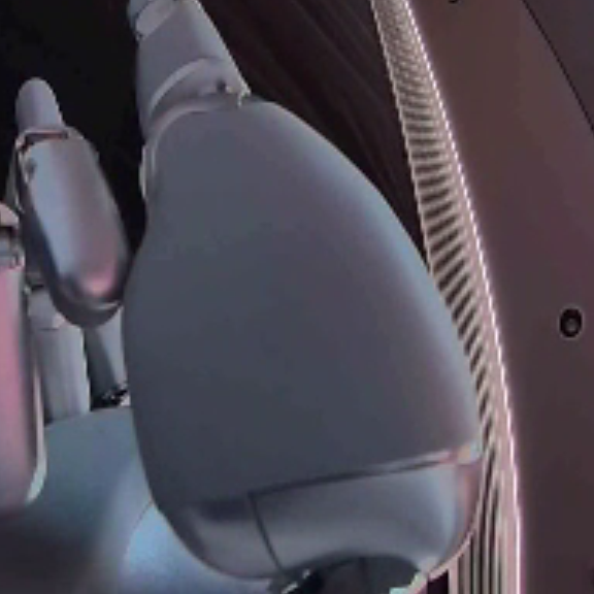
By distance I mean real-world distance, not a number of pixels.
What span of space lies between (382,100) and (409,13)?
0.633 m

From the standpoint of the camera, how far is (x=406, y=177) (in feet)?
6.813

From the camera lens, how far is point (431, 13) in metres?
2.215

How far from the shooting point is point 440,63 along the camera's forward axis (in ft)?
6.956

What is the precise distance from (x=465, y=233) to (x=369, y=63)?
0.880m

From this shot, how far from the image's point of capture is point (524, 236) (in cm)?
168.4

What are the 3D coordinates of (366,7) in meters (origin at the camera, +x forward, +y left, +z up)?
(2.450, -0.530, 1.435)

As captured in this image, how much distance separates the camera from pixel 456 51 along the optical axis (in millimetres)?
2069

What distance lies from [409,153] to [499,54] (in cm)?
62.3

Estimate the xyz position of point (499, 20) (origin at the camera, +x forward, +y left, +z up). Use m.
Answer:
(1.937, -1.148, 1.051)

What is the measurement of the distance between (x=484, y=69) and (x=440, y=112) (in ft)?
0.947

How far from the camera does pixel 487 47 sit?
6.434ft

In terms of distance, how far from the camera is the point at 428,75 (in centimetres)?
215.7

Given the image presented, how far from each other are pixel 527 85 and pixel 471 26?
463mm

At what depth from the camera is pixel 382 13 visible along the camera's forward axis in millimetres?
2454

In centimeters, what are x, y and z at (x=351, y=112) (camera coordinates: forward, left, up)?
(168.3, -24.4, 59.1)

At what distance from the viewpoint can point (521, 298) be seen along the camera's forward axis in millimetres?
1640
